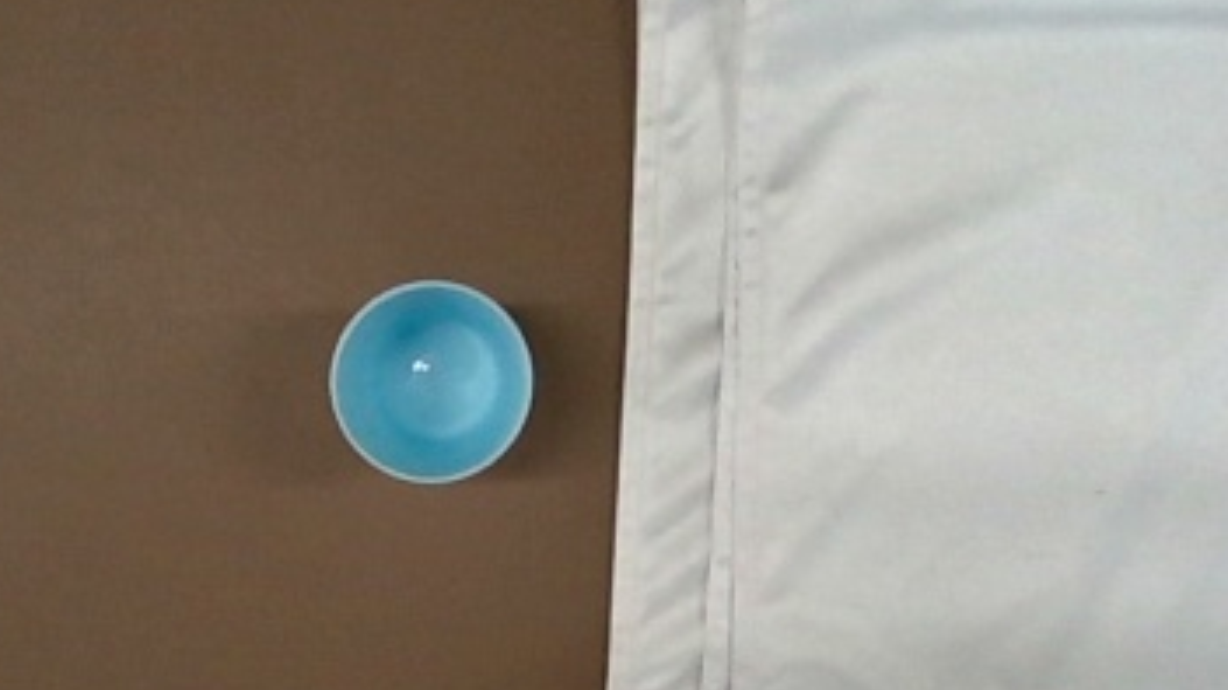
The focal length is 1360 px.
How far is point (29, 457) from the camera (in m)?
0.605
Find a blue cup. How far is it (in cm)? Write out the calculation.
Position in the image: (435, 380)
Edges: (432, 281), (432, 485)
Size in pixels = 485 − 281 = 204 px
Real size ≈ 8.3 cm
Depth = focal length × real size / size in pixels = 1360 × 8.3 / 204 = 55.3 cm
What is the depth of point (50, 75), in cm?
58.7
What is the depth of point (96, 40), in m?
0.585
